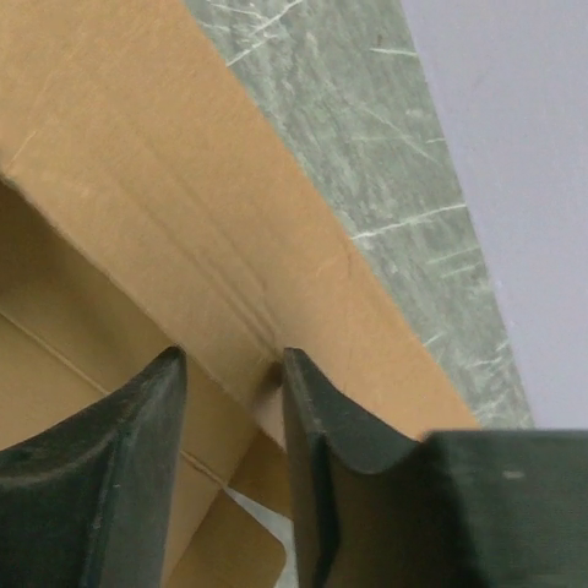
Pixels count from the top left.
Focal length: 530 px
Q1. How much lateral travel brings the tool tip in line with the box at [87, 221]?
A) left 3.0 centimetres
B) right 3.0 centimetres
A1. A

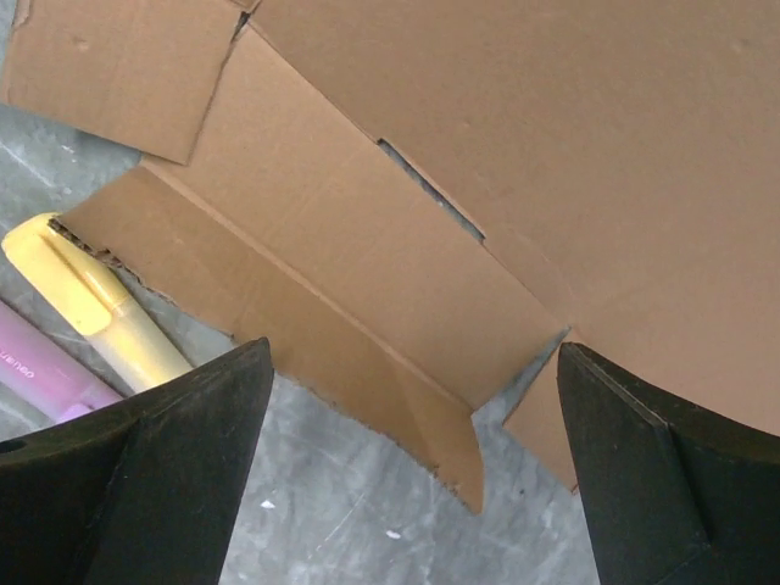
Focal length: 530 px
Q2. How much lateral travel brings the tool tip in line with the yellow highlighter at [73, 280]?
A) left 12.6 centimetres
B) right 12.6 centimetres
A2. A

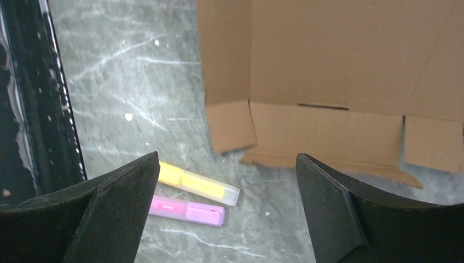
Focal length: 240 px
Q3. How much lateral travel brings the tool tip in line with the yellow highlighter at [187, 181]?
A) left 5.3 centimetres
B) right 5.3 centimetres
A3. A

